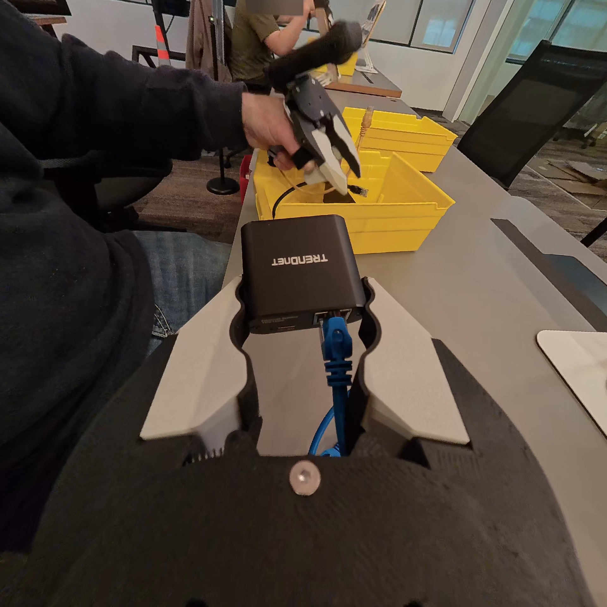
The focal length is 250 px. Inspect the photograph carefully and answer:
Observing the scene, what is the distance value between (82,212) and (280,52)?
170.5 centimetres

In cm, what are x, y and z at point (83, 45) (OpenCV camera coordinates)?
(-27.2, -32.0, 31.5)

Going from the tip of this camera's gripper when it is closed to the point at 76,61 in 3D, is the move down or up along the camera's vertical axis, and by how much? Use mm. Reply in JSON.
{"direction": "up", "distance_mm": 274}

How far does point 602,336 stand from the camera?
382 mm

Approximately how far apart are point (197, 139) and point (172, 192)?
1.798 m

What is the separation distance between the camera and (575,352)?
1.170 feet

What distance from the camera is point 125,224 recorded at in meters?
1.379

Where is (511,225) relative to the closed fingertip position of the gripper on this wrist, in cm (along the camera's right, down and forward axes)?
(48.5, -16.6, 44.2)

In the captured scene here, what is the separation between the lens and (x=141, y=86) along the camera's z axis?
329 mm

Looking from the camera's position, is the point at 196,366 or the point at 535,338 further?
the point at 535,338

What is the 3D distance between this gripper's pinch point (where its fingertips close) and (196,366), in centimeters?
8.9

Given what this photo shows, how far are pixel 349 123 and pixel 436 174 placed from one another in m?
0.325

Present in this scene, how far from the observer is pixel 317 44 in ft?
0.922

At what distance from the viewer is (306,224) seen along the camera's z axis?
123 mm

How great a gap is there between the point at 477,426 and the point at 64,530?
88mm

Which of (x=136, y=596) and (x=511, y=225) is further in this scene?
(x=511, y=225)

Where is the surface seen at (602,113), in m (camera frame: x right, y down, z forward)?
(4.394, -2.786, 3.744)

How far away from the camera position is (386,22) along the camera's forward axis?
11.914 feet

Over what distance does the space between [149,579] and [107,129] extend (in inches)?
18.84

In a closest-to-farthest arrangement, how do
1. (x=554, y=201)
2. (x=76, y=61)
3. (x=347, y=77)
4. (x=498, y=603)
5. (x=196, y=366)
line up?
(x=498, y=603)
(x=196, y=366)
(x=76, y=61)
(x=347, y=77)
(x=554, y=201)

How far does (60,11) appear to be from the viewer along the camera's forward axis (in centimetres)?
46.0

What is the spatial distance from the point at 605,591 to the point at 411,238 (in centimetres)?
42.3

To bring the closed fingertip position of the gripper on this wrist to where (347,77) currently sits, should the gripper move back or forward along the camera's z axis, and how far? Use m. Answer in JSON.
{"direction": "forward", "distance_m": 1.461}

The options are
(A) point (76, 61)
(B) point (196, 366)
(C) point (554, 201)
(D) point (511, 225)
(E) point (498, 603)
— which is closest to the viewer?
(E) point (498, 603)

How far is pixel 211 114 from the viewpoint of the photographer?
35.0cm

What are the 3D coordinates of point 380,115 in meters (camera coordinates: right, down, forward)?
(0.250, -0.609, 0.827)
